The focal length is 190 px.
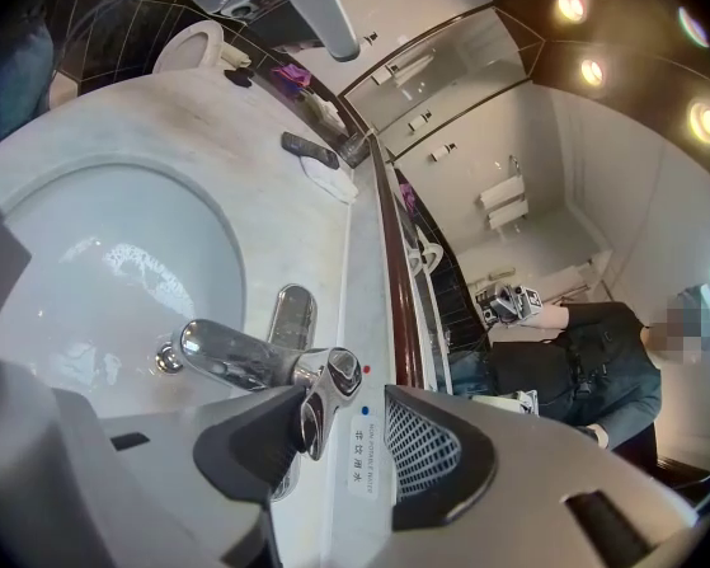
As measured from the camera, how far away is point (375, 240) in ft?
1.231

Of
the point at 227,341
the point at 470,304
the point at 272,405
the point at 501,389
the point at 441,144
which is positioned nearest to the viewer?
the point at 272,405

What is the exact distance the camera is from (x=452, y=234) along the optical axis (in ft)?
5.381

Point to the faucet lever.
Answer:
(330, 376)

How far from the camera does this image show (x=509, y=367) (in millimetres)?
556

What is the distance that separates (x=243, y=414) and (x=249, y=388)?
0.080 metres

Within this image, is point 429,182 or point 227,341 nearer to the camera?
point 227,341

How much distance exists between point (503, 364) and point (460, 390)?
0.193m

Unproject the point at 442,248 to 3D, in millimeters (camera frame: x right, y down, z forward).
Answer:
(835, -338, 1729)

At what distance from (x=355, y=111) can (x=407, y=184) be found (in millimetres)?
637

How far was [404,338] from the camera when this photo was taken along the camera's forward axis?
0.227m

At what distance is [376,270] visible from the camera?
330 mm

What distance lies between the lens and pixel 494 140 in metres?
0.947

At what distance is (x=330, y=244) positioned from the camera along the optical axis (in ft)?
1.302

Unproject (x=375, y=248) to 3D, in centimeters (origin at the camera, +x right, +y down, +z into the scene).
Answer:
(3.9, -6.8, 36.3)

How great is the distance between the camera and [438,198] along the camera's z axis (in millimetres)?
1379

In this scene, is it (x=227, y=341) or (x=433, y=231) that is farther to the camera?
(x=433, y=231)

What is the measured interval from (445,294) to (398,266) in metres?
1.711
